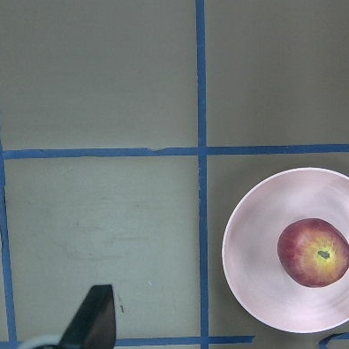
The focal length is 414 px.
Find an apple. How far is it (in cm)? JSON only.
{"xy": [314, 252], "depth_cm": 43.2}
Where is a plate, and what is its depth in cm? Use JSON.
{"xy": [253, 268], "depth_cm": 50.2}
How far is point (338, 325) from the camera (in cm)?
49.1
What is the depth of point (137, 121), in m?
0.483
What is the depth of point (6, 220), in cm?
49.3
